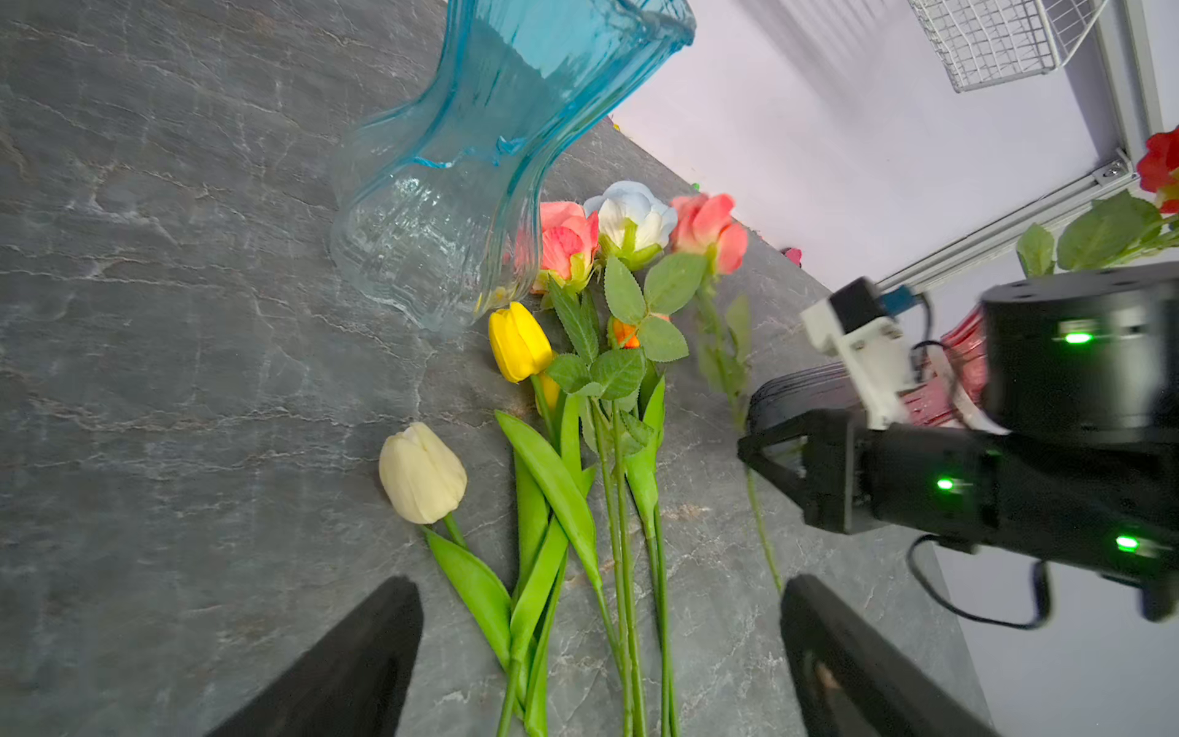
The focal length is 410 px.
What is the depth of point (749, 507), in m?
0.383
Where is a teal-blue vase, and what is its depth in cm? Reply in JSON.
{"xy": [439, 167], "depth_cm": 17.7}
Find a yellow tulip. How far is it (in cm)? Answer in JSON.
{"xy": [522, 349], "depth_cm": 24.6}
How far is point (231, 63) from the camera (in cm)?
24.3
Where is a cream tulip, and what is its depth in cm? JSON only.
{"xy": [424, 474], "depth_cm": 19.1}
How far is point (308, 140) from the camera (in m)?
0.254
